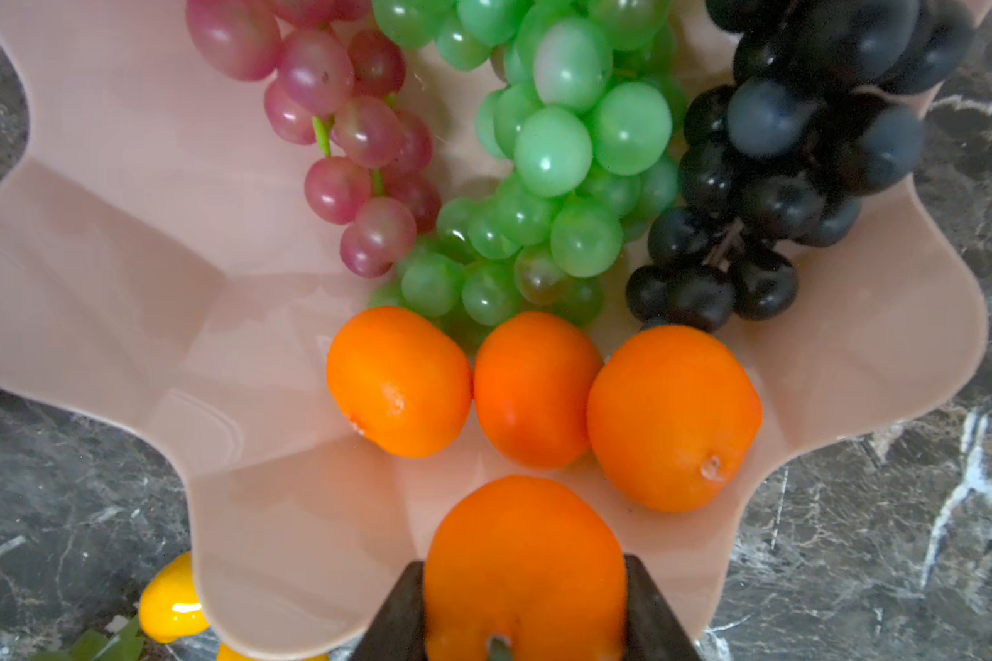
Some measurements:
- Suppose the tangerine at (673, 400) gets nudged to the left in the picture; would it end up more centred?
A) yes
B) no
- A)
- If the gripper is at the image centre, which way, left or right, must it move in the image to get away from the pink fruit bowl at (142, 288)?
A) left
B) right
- B)
